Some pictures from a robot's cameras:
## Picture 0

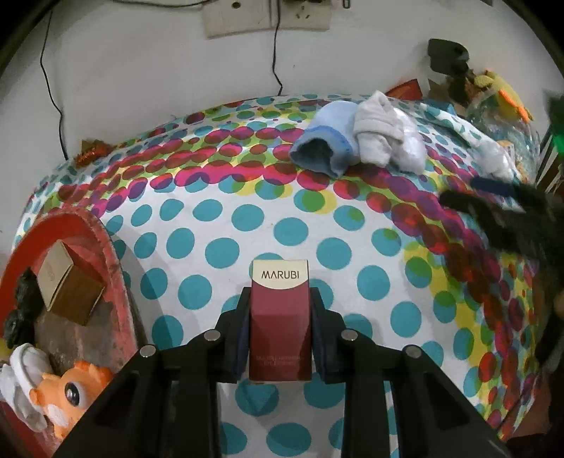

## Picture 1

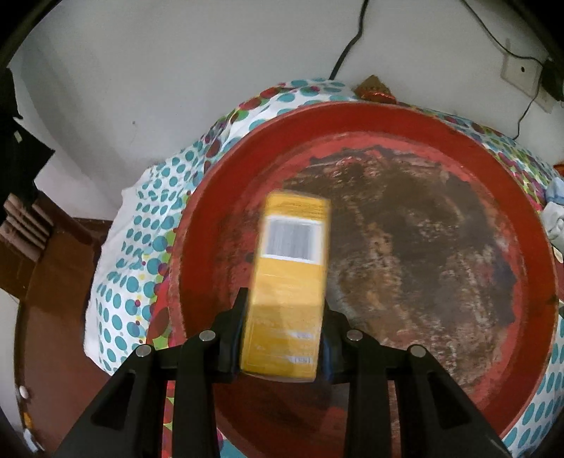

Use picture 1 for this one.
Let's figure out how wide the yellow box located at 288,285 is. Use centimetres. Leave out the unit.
3.1
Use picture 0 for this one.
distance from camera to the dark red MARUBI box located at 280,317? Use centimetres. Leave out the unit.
9.6
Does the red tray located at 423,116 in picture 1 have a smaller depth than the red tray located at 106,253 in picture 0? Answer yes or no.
no
